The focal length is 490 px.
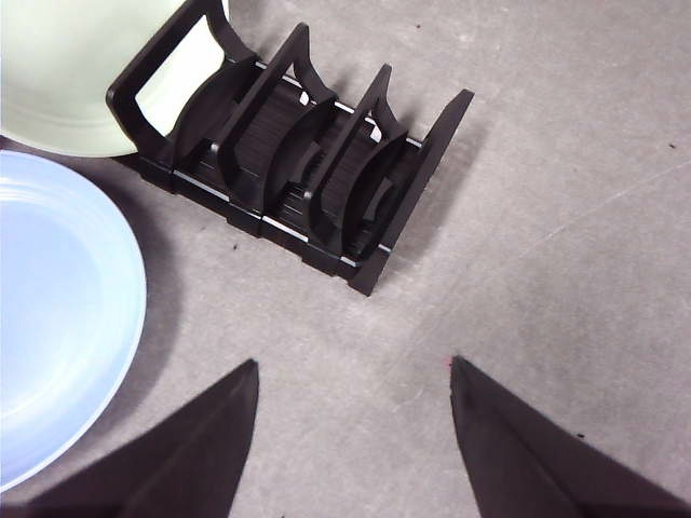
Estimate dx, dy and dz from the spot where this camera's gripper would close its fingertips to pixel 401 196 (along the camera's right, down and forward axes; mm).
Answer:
(26, -65, 161)

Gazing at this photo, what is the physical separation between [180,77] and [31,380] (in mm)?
210

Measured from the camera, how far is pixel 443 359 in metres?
0.31

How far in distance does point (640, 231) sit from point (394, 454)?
0.24 m

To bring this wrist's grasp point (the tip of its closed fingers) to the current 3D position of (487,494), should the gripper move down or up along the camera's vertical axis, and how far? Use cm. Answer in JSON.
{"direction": "down", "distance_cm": 1.8}

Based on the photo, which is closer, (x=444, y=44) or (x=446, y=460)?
(x=446, y=460)

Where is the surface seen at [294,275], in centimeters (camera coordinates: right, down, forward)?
(-3.9, 1.2, 32.0)

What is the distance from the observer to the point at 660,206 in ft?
1.22

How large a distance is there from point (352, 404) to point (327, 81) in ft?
0.79

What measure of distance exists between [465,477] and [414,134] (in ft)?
0.78

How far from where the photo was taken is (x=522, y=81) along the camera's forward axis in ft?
1.31

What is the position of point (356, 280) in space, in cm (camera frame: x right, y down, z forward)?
(0.2, 1.4, 30.4)

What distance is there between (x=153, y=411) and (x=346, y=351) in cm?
11.7

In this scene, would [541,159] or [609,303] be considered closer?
[609,303]

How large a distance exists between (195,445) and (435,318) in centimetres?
25.0

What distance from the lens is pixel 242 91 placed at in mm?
349

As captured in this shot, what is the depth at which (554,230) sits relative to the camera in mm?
353

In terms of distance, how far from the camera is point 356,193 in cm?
32.1

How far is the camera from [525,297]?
33.3 cm

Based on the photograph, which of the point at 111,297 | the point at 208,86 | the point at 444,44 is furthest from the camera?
the point at 444,44

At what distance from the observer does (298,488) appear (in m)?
0.28

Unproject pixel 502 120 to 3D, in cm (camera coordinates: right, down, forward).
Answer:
(11.6, -10.8, 38.3)

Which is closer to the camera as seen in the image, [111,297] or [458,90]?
[111,297]

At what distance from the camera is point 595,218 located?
36.0 centimetres

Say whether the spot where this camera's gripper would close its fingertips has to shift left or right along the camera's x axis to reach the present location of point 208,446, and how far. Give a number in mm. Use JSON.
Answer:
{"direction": "left", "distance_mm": 28}

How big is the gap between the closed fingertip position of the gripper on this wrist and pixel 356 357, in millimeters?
186

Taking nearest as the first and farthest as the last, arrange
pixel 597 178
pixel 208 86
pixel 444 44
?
pixel 208 86 < pixel 597 178 < pixel 444 44
